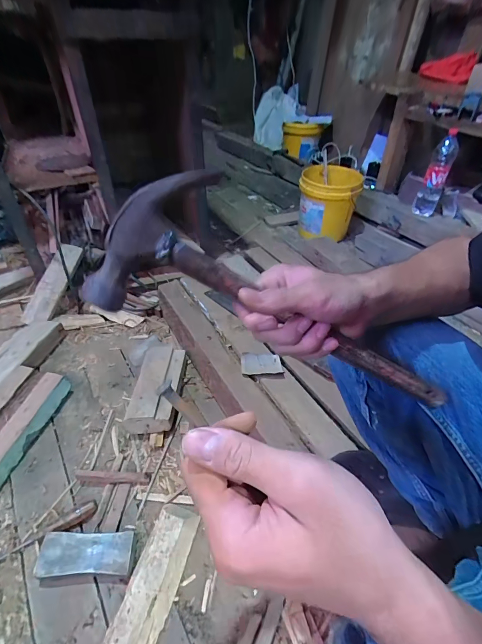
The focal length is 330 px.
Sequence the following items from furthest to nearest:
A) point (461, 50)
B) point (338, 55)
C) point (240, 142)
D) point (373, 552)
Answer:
1. point (240, 142)
2. point (338, 55)
3. point (461, 50)
4. point (373, 552)

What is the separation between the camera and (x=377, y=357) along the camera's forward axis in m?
0.290

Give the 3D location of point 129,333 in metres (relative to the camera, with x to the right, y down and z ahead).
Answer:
(-0.357, 0.038, 1.049)

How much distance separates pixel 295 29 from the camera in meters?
1.994

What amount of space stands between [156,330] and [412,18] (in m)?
1.892

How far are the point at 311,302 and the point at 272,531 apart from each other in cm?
14.5

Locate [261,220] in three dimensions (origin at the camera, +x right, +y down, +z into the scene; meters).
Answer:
(0.100, -0.505, 1.630)

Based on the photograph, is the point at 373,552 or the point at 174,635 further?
the point at 174,635

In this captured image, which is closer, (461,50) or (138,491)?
(138,491)

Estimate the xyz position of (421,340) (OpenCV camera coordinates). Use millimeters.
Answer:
(195, 20, 353)

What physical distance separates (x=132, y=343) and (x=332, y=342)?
860 millimetres

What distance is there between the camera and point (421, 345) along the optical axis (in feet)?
1.148

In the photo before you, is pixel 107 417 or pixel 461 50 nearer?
pixel 107 417

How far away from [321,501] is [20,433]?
0.838 metres

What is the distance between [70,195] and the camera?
4.985ft

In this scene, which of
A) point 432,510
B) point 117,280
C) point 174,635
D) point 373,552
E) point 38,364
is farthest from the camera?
point 38,364

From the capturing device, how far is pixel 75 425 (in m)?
0.819

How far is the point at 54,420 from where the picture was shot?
826mm

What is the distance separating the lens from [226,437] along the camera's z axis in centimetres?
15.9

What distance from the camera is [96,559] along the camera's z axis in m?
0.583

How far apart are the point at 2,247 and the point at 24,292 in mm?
271

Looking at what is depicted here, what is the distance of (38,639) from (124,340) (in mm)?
673

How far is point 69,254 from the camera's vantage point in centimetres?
112.5
